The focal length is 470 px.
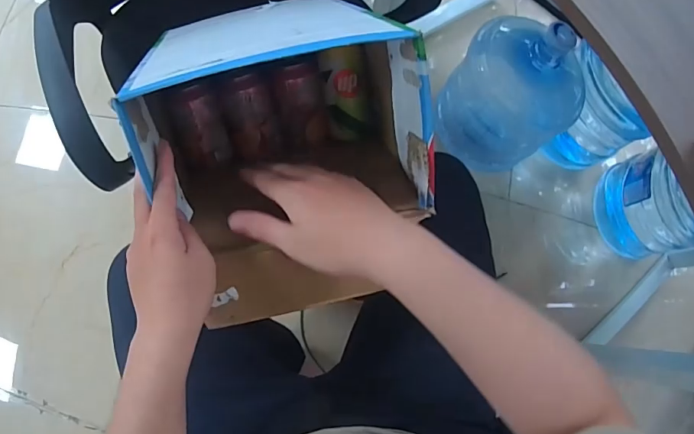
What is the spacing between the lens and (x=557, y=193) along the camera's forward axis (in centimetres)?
128.6

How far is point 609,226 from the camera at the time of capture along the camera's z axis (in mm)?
1146

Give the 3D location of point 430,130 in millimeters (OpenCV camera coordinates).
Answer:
(77, -79, 420)

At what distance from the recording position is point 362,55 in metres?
0.552

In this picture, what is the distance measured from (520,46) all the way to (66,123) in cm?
76.8

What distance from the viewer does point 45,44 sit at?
1.823 feet

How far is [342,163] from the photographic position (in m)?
0.605

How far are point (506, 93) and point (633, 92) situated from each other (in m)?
0.516

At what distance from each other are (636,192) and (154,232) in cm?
106.9

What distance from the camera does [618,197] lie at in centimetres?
109.4

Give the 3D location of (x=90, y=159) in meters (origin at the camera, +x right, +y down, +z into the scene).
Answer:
(-0.330, -0.081, 0.545)

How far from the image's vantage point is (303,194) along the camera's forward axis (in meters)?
0.400

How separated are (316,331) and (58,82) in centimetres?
76.8

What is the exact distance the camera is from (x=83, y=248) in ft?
3.540

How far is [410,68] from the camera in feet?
1.315

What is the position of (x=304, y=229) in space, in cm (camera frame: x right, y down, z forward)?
(-3.5, 1.1, 38.9)
